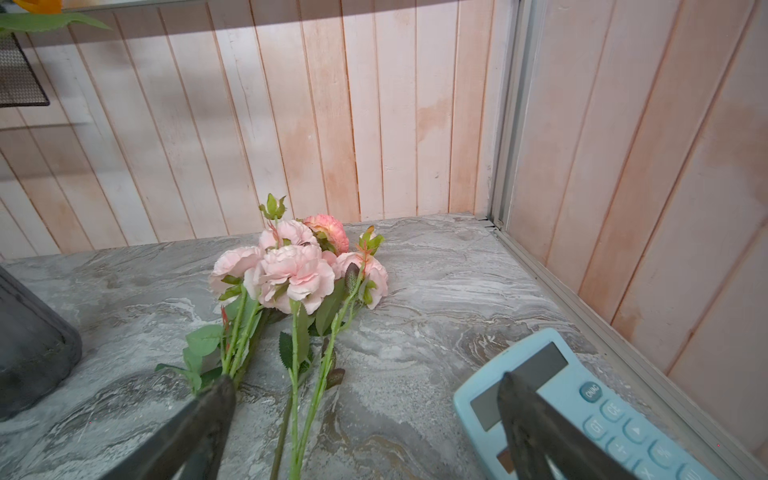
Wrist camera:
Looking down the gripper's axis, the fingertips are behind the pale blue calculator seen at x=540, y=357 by 4 inches.
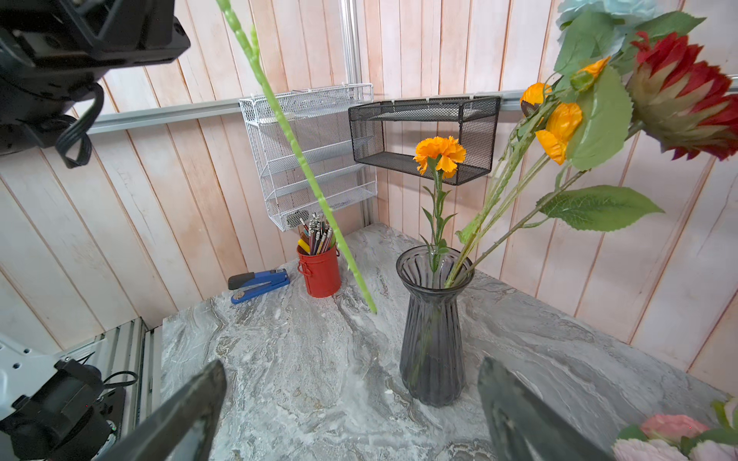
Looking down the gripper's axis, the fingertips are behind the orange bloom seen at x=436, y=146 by 12 inches.
